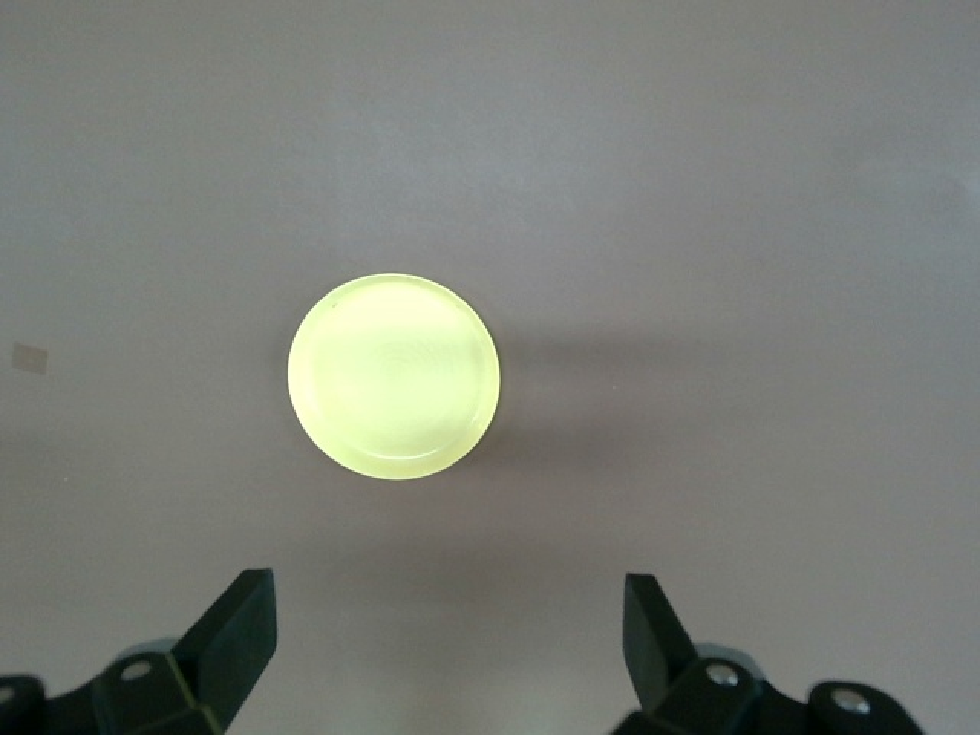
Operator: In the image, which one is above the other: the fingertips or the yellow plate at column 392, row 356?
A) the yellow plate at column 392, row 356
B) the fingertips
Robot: A) the yellow plate at column 392, row 356
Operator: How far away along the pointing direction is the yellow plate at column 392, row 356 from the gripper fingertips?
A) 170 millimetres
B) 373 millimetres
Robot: B) 373 millimetres
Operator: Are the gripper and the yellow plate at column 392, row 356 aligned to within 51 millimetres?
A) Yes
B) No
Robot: B) No
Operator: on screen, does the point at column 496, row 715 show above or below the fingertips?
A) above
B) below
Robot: B) below
